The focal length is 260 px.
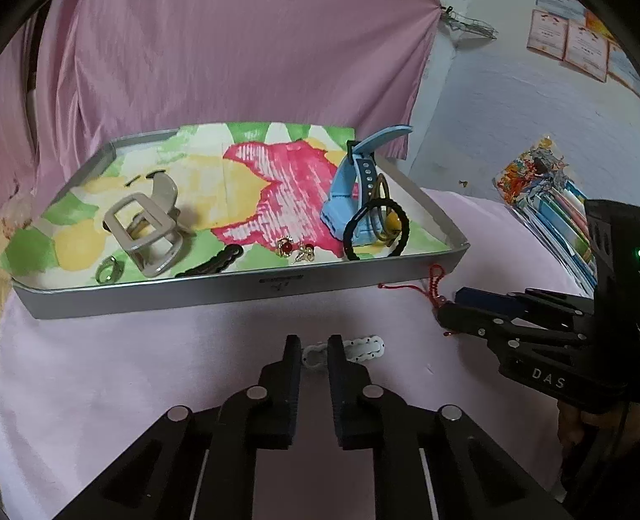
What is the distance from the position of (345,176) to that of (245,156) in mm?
139

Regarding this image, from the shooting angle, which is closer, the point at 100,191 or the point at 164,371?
the point at 164,371

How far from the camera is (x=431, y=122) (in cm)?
118.3

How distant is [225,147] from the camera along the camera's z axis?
10.92 inches

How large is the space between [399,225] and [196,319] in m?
0.173

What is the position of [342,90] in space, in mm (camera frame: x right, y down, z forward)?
(90, -668, 847)

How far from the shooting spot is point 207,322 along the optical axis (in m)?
0.131

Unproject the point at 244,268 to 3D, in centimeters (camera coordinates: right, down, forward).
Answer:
(-4.9, 0.6, 16.2)

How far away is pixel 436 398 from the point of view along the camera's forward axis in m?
0.127

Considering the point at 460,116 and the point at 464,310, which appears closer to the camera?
the point at 464,310

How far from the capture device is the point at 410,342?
0.503 ft

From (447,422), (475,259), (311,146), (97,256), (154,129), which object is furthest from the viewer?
(154,129)

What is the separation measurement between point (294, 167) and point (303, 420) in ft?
0.849

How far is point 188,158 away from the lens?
256 mm

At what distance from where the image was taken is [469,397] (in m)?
0.130

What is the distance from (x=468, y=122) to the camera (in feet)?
3.211

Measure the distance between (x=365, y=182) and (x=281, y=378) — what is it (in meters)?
0.149

